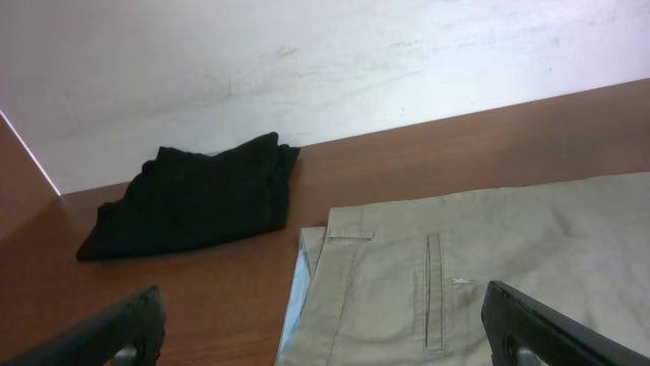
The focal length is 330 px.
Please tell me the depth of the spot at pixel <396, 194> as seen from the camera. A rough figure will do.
Estimated at 44 cm.
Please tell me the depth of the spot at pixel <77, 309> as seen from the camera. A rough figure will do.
Estimated at 37 cm.
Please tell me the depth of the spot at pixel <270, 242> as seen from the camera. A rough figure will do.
Estimated at 41 cm.
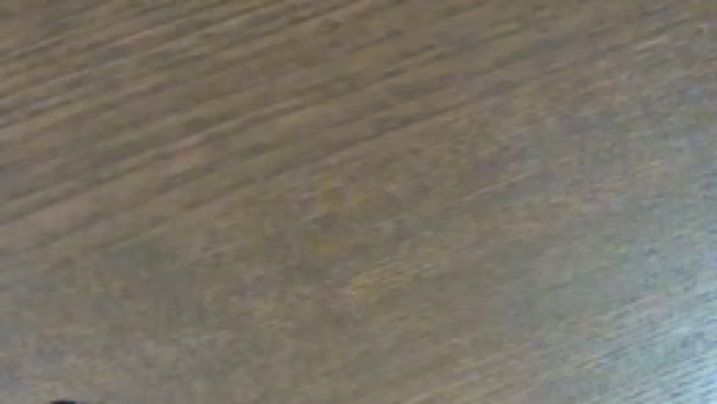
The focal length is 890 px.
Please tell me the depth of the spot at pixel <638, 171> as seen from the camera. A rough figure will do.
Estimated at 22 cm.
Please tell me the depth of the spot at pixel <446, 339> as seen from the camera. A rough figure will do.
Estimated at 23 cm.
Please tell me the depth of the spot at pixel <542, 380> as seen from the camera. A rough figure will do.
Estimated at 23 cm.
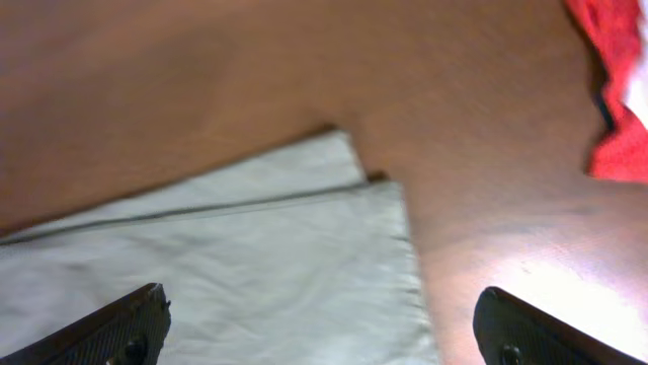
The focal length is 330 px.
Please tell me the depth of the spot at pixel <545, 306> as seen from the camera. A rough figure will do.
Estimated at 28 cm.
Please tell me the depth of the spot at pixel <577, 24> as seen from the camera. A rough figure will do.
Estimated at 27 cm.
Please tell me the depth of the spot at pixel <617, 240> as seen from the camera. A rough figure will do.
Estimated at 27 cm.
